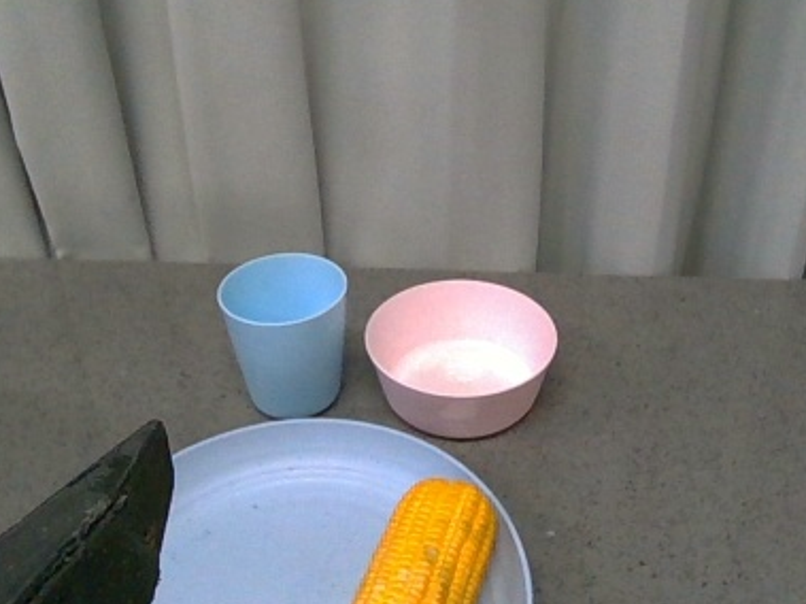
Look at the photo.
What would it take, sideways and vertically, for the arm to point at the corn?
=> left 0.6 inches, then down 9.4 inches
How far should the end effector advance along its axis to be level with the corn?
=> 6.3 inches
